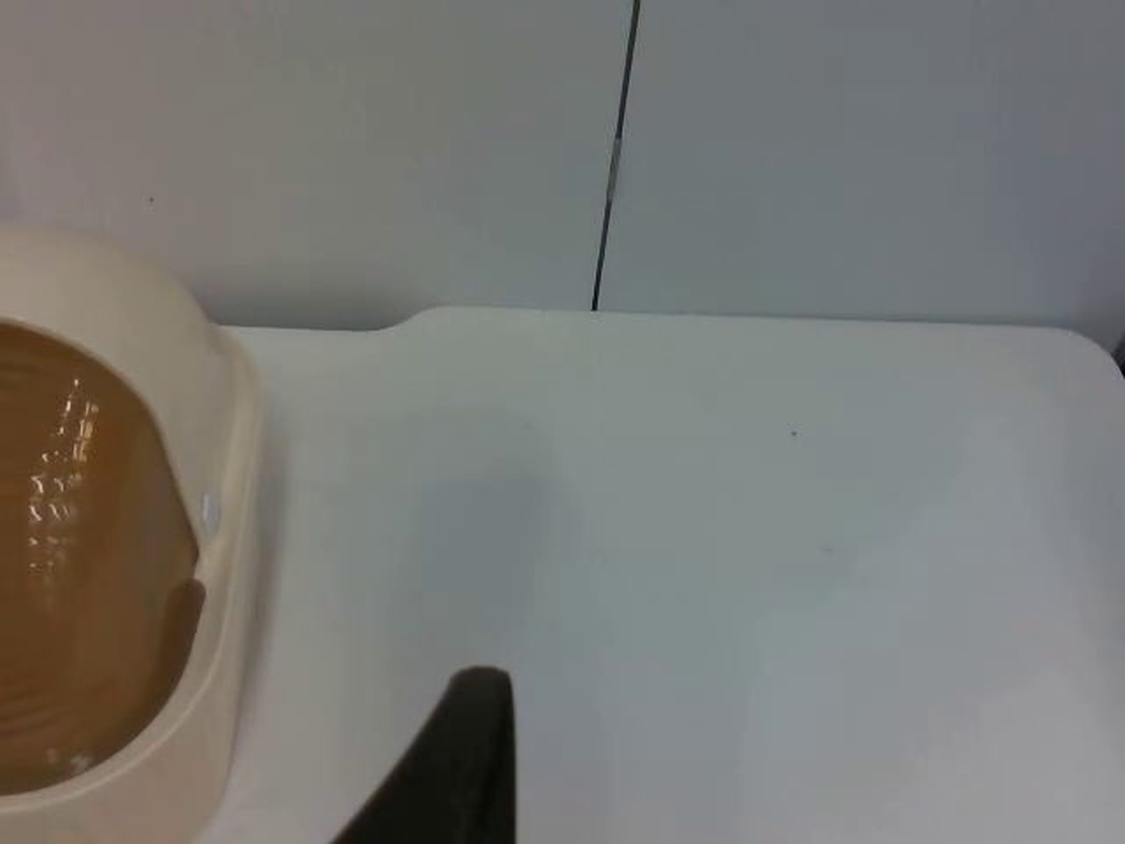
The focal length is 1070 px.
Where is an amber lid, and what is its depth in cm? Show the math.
Location: (99, 593)
Edge pixels: (101, 366), (101, 760)
Size in the image = 760 - 366 = 394 px
True size ≈ 14.1 cm
Depth = focal length * true size / size in the image = 1070 * 14.1 / 394 = 38.3 cm
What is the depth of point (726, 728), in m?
0.554
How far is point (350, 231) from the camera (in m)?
0.693
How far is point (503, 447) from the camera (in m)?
0.664
